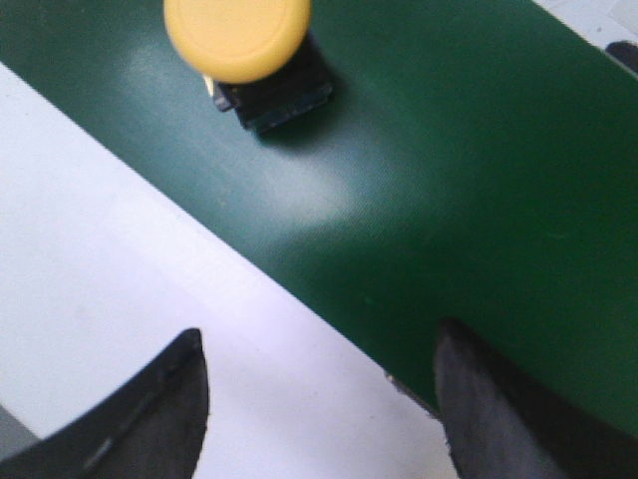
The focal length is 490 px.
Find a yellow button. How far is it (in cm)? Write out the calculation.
Pixel: (235, 40)
Edge pixels: (172, 41), (301, 41)
Size in pixels = 301 - 172 = 129 px
Physical size ~ 3.2 cm
Depth = focal length * physical size / size in pixels = 490 * 3.2 / 129 = 12.2 cm
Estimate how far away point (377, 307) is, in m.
0.195
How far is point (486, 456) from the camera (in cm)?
8.7
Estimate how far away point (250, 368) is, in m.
0.268
